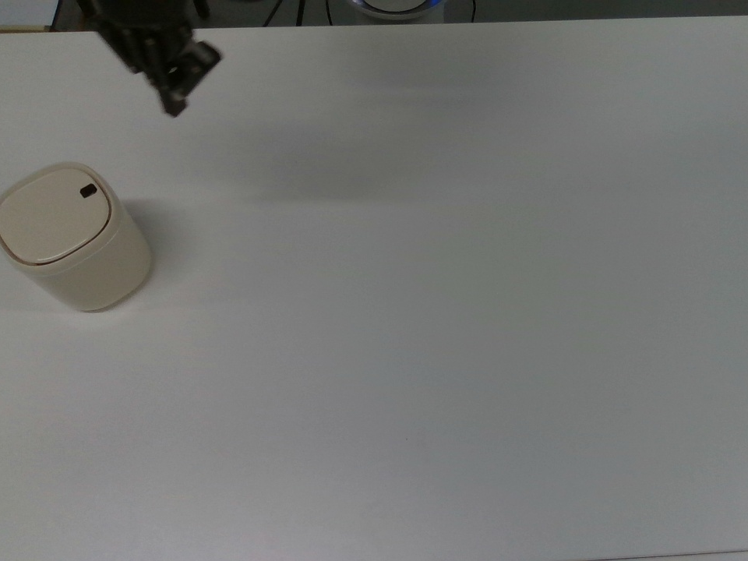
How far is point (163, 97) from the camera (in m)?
0.667
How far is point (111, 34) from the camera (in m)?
0.626
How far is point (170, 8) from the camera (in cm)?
56.7
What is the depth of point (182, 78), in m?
0.624
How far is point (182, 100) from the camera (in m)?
0.672
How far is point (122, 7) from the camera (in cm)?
54.8
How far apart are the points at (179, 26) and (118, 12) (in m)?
0.049
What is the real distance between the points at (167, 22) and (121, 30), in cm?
5.6
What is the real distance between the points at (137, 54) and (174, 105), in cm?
6.5
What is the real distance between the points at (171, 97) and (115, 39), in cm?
6.7
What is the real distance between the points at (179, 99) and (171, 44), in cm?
8.1
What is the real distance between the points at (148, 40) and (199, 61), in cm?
4.3
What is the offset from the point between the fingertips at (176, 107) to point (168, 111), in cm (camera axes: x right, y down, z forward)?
-0.5, 0.5, -0.7
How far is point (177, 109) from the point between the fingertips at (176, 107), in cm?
1.4
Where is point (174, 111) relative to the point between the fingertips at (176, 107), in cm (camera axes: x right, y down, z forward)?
0.3, 0.7, -1.4
